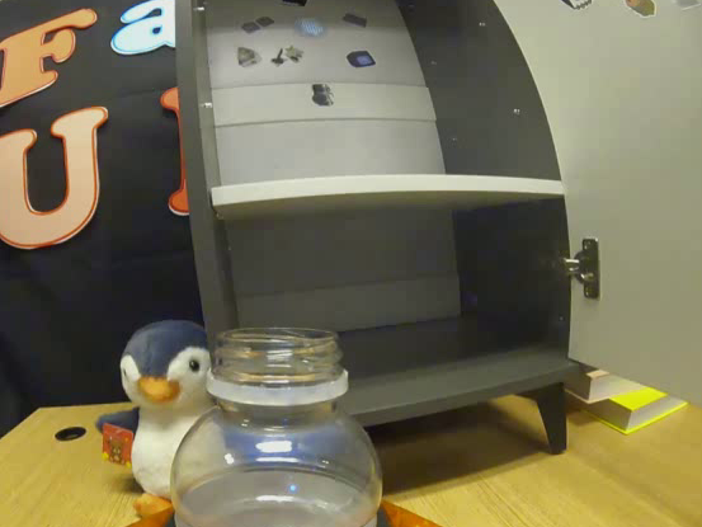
Does pixel [100, 97] lie beyond 30 cm of the camera? Yes or no?
Yes.
How long would a straight line from pixel [427, 69] to pixel [185, 280] be?
63.3 cm.
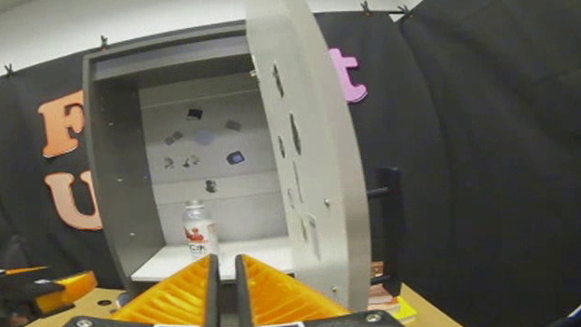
How long would a straight line from pixel [58, 242] to pixel [200, 322] be?
94.7 cm.
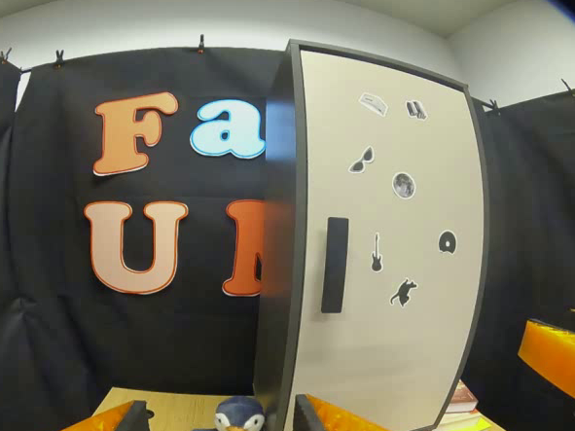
How long would a straight line from pixel [378, 309] to pixel [79, 71] be?
128.4 cm.
